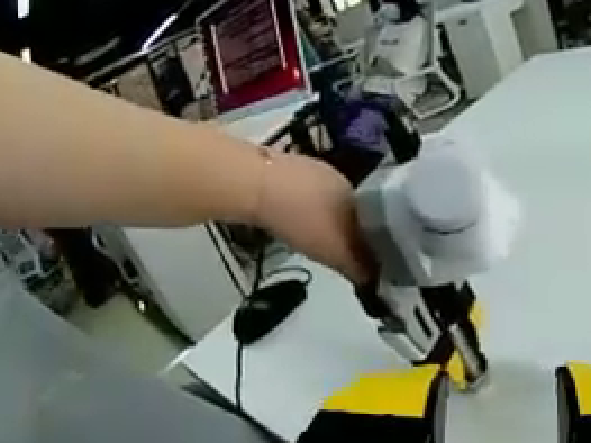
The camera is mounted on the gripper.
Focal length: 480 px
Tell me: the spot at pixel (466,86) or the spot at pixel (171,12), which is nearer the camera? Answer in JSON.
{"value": "spot at pixel (466,86)"}

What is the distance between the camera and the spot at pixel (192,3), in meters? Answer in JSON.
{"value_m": 4.80}

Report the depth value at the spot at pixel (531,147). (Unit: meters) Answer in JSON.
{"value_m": 0.66}

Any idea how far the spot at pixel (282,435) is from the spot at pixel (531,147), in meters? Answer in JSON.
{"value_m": 0.55}

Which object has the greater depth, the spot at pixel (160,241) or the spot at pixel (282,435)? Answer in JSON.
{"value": "spot at pixel (160,241)"}

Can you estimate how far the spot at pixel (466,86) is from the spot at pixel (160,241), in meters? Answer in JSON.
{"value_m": 2.77}

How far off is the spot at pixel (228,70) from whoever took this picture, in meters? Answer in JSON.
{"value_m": 0.96}

